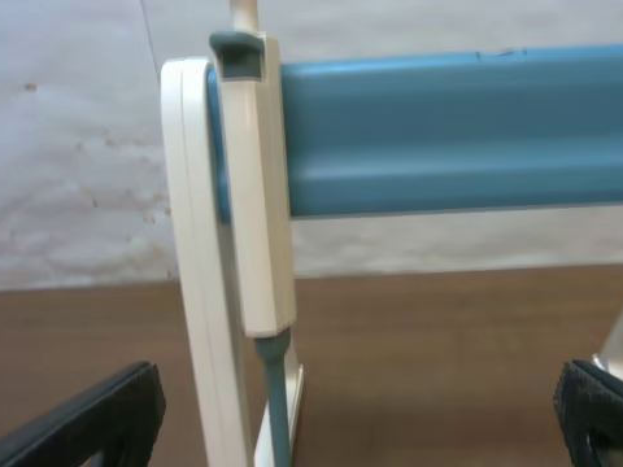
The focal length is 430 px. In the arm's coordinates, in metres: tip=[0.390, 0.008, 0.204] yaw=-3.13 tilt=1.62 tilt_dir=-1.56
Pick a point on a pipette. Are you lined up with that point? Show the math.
Pipette: pixel (257, 195)
Going straight down, the gripper lands: below the picture
Offset right in the picture ≈ -0.043 m
Offset up in the picture ≈ 0.089 m
Picture right, in the arm's axes = (cos(yaw), sin(yaw)) = (cos(-3.13), sin(-3.13)) = (-1.000, -0.012)
Picture up, in the arm's axes = (-sin(yaw), cos(yaw)) = (0.012, -1.000)
Move = offset right · picture right + offset up · picture up = -0.043 · (-1.000, -0.012) + 0.089 · (0.012, -1.000) = (0.044, -0.088) m
Goal = tip + move = (0.390, 0.008) + (0.044, -0.088) = (0.434, -0.080) m
Distance to move = √(0.044² + (-0.088)²) = 0.098 m
Lined up (within 0.02 m)? 0.098 ≥ 0.02, so no
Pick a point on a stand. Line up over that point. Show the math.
Stand: pixel (531, 123)
Going straight down, the gripper lands: below the picture
Offset right in the picture ≈ 0.076 m
Offset up in the picture ≈ 0.116 m
Picture right, in the arm's axes = (cos(yaw), sin(yaw)) = (cos(-3.13), sin(-3.13)) = (-1.000, -0.012)
Picture up, in the arm's axes = (-sin(yaw), cos(yaw)) = (0.012, -1.000)
Move = offset right · picture right + offset up · picture up = 0.076 · (-1.000, -0.012) + 0.116 · (0.012, -1.000) = (-0.075, -0.117) m
Goal = tip + move = (0.390, 0.008) + (-0.075, -0.117) = (0.315, -0.109) m
Distance to move = √((-0.075)² + (-0.117)²) = 0.139 m
Lined up before moving (within 0.02 m)? 0.139 ≥ 0.02, so no
